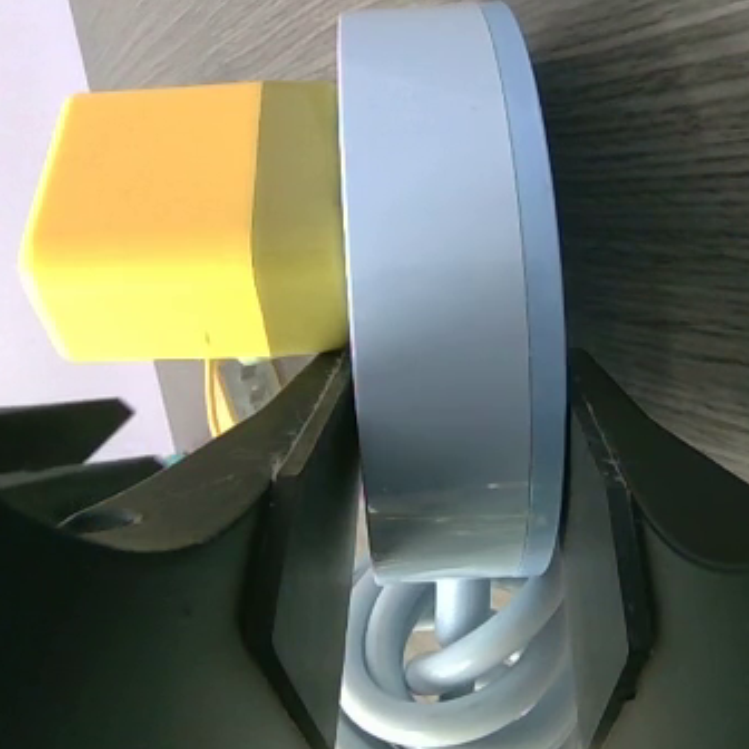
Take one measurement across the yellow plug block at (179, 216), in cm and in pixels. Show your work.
Physical size ~ 4.2 cm
Edge pixels: (173, 91), (187, 358)
Size in the image = sqrt((187 - 173)**2 + (358 - 91)**2) = 267 px
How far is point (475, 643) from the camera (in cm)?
15.3
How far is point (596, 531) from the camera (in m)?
0.098
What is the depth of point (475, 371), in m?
0.111
